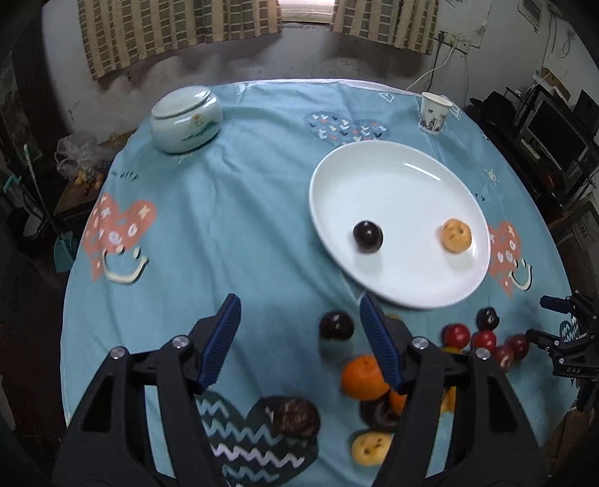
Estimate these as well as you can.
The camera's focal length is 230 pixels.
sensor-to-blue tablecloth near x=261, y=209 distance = 27.4cm
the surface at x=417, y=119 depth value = 42.8cm
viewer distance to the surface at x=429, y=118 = 38.3cm
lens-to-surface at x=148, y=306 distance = 20.2cm
